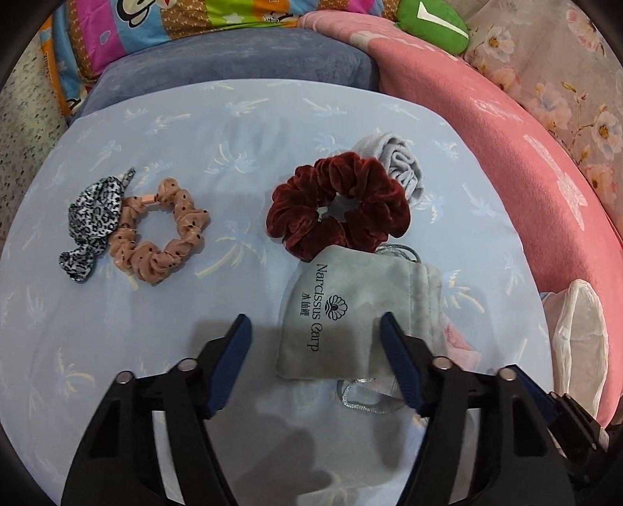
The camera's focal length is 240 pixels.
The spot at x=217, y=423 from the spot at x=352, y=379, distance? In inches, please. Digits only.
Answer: 3.1
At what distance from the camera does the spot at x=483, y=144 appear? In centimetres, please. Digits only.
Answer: 31.7
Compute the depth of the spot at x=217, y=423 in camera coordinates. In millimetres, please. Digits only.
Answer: 97
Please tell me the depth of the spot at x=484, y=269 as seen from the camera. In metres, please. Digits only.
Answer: 0.174
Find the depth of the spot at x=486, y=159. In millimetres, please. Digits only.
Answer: 324
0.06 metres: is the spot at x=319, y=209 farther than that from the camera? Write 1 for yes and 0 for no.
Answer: 1
